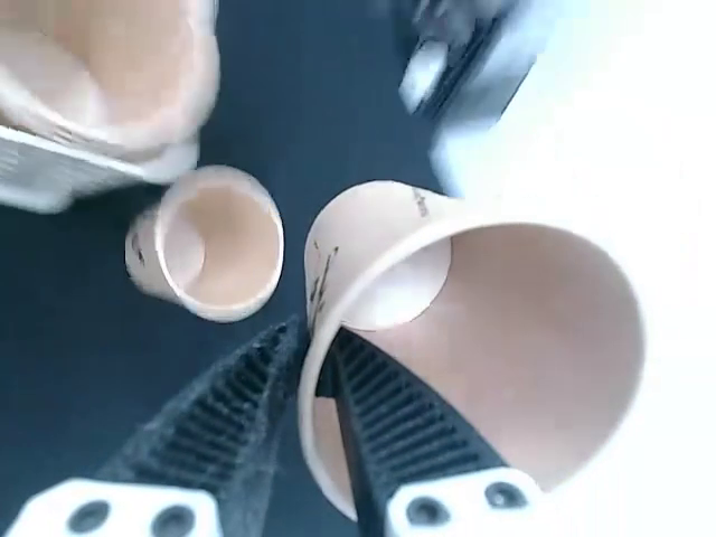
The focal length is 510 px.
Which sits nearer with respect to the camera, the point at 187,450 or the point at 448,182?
the point at 187,450

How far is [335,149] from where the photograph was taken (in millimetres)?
427

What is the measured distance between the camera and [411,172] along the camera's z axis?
48.6 centimetres

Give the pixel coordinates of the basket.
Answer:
[67, 168]

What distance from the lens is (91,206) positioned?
0.307 metres

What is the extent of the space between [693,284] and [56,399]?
671 millimetres

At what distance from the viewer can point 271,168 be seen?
15.26 inches

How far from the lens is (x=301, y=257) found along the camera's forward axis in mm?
405

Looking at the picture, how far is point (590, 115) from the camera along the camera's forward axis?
0.869 meters

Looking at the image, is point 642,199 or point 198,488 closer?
point 198,488

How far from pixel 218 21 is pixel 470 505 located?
1.210 ft

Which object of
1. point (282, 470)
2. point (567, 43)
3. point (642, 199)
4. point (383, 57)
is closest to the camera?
point (282, 470)

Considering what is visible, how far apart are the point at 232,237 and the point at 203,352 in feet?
0.283

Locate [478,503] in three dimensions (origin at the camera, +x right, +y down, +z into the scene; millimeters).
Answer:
(19, 36, 76)

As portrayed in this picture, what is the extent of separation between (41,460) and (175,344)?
0.097 m

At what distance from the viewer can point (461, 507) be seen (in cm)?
7.6

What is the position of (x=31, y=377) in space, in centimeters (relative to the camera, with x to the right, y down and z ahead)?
(-18.0, 6.5, 28.8)

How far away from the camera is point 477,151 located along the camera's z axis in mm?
1009
